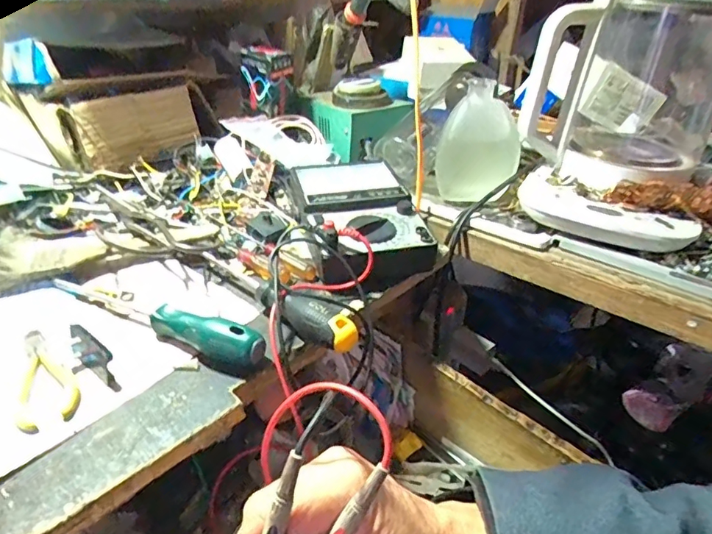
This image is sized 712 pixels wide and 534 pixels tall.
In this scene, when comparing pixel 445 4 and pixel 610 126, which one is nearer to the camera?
pixel 610 126

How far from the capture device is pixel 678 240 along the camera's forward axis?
44.9 centimetres

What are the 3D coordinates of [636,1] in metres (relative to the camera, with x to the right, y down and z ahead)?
(0.260, -0.246, 0.465)

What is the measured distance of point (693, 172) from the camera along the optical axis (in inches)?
20.27

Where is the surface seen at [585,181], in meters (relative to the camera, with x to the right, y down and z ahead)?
(0.239, -0.089, 0.521)

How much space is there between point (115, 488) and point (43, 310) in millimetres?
187

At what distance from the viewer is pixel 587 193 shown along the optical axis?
515mm

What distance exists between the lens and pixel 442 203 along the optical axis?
0.572 metres

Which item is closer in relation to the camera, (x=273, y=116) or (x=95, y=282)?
(x=95, y=282)

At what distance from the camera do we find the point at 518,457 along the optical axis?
17.84 inches

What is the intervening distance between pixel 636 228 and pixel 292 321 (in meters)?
0.324

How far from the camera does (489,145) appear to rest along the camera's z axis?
56.5 cm

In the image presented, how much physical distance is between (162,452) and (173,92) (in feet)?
1.466

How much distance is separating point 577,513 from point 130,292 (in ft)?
1.238

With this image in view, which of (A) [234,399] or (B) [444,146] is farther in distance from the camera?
(B) [444,146]

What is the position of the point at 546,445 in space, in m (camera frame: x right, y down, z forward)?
(0.162, 0.152, 0.427)

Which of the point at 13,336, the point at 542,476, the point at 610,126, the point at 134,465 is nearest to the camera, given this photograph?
the point at 134,465

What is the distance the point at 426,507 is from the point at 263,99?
527mm

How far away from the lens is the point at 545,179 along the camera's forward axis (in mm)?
539

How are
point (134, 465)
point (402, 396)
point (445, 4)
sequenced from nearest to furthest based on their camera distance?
point (134, 465), point (402, 396), point (445, 4)

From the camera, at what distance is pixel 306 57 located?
0.755 metres

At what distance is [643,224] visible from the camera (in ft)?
1.514

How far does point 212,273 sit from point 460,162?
32.3cm
